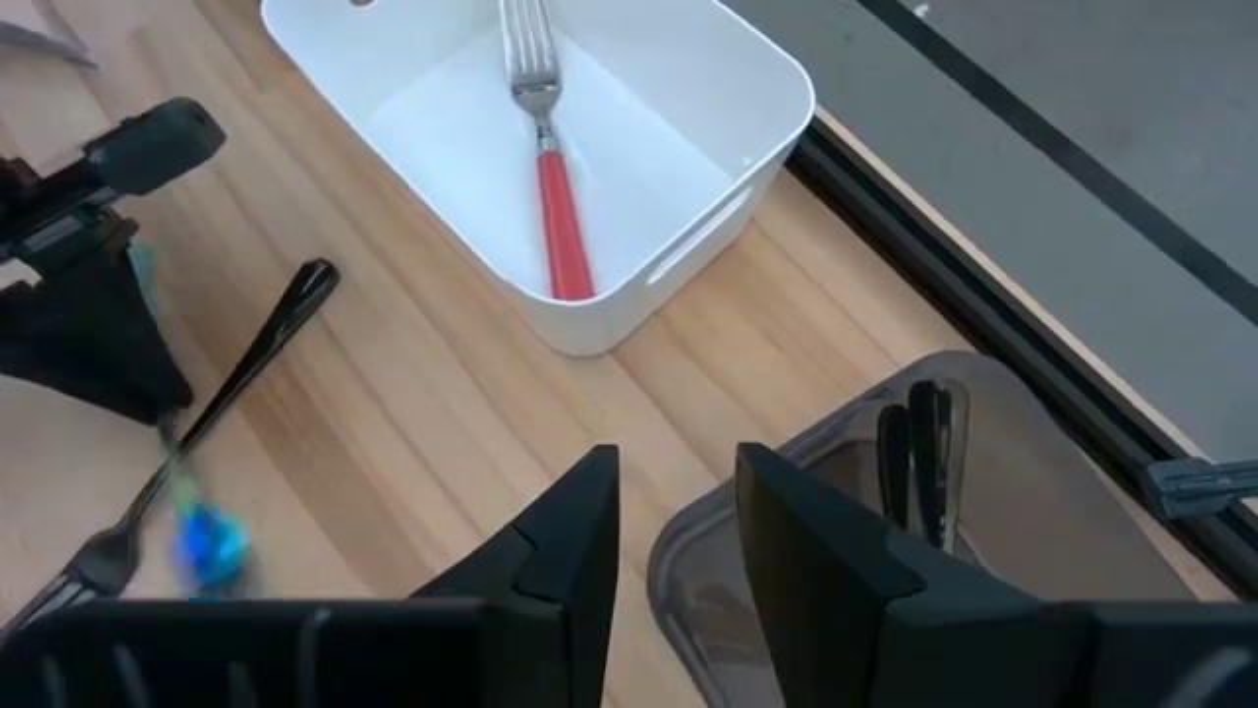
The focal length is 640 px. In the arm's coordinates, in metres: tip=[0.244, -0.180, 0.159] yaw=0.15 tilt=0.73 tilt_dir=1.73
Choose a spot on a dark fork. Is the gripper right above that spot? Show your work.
Dark fork: pixel (99, 571)
Where the gripper would land: (654, 549)
Error right in the image ~ -0.223 m
Error up in the image ~ -0.010 m
Image right, in the arm's axes = (cos(yaw), sin(yaw)) = (cos(0.15), sin(0.15)) = (0.989, 0.149)
Image up, in the arm's axes = (-sin(yaw), cos(yaw)) = (-0.149, 0.989)
Move = error right * image right + error up * image up = -0.223 * (0.989, 0.149) + (-0.010) * (-0.149, 0.989) = (-0.219, -0.043) m
Target = tip + move = (0.244, -0.180) + (-0.219, -0.043) = (0.025, -0.223) m
Length of the move = sqrt((-0.219)**2 + (-0.043)**2) = 0.223 m
Lined up (within 0.02 m)? 0.223 >= 0.02, so no
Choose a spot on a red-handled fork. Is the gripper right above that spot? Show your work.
Red-handled fork: pixel (525, 46)
Where the gripper would land: (654, 549)
Error right in the image ~ -0.063 m
Error up in the image ~ 0.249 m
Image right, in the arm's axes = (cos(yaw), sin(yaw)) = (cos(0.15), sin(0.15)) = (0.989, 0.149)
Image up, in the arm's axes = (-sin(yaw), cos(yaw)) = (-0.149, 0.989)
Move = error right * image right + error up * image up = -0.063 * (0.989, 0.149) + 0.249 * (-0.149, 0.989) = (-0.099, 0.237) m
Target = tip + move = (0.244, -0.180) + (-0.099, 0.237) = (0.145, 0.057) m
Length of the move = sqrt((-0.099)**2 + 0.237**2) = 0.257 m
Lined up (within 0.02 m)? 0.257 >= 0.02, so no
